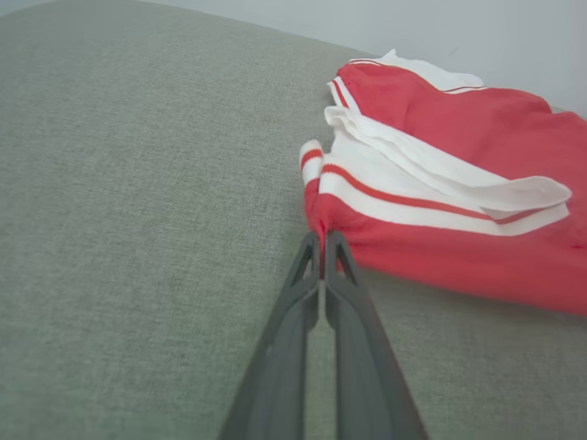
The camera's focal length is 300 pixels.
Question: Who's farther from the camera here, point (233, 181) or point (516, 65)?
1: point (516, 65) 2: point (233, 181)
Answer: 1

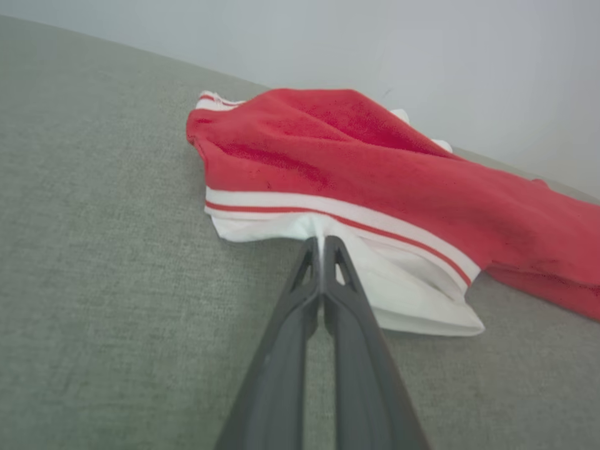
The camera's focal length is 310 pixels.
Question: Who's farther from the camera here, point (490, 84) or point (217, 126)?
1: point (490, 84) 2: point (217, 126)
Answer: 1

